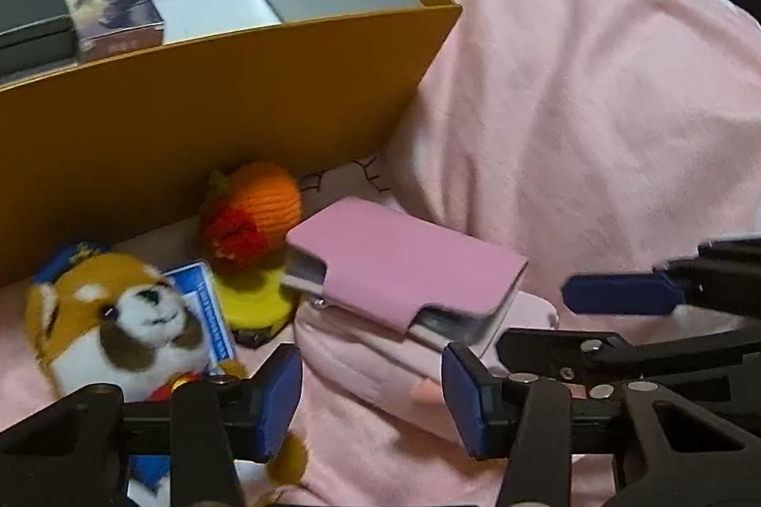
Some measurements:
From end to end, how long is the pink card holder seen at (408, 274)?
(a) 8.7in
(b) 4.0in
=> b
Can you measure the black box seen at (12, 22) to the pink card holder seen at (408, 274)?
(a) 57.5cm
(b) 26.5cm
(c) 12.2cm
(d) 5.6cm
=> b
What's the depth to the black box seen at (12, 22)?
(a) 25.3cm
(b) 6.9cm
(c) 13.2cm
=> a
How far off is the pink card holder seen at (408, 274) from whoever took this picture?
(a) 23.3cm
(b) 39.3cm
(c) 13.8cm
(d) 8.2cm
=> a
